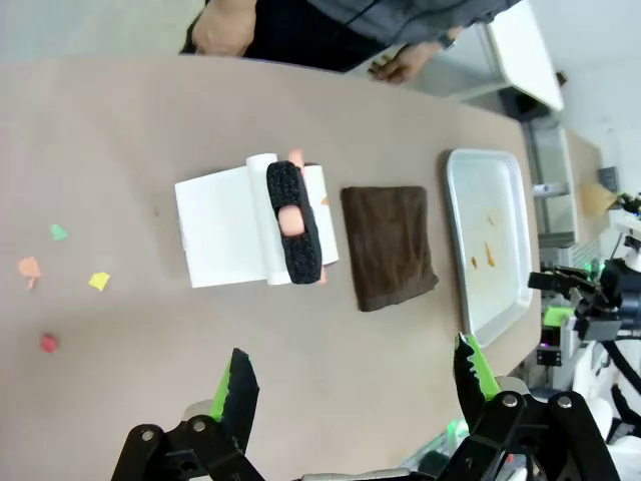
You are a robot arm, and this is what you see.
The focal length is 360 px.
Measure the straight-line distance from the point at <435, 85> to the roller @ <291, 221>.
=> 193.7 centimetres
Point to any scraps, then give the depth in cm.
=> <28, 268>, 24.0 centimetres
Any cloth in view? (Y/N)
=> Y
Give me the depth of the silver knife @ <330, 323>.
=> not in the image
How far does the camera sit from the point at <274, 306>?
=> 39.4 centimetres
